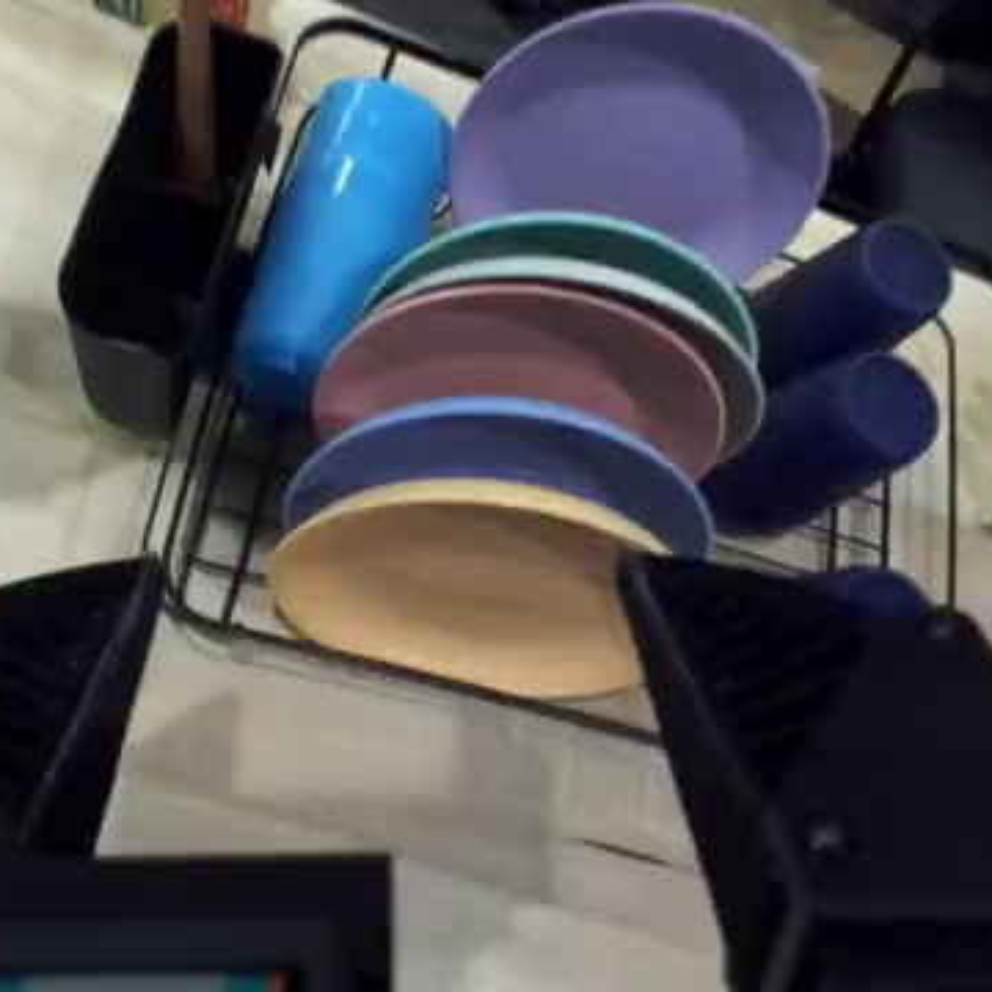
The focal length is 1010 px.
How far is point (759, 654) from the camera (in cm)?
17.4
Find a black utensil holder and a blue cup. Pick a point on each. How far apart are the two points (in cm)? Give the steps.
Black utensil holder: at (152, 276), depth ≈ 47.6 cm
Blue cup: at (359, 194), depth ≈ 45.3 cm
Offset across the image ≈ 10.3 cm
Depth offset = 47.6 - 45.3 = 2.3 cm
Distance = √(offset across the image² + depth offset²) = √(10.3² + 2.3²) = 10.6 cm
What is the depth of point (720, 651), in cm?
17.5
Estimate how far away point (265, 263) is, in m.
0.457
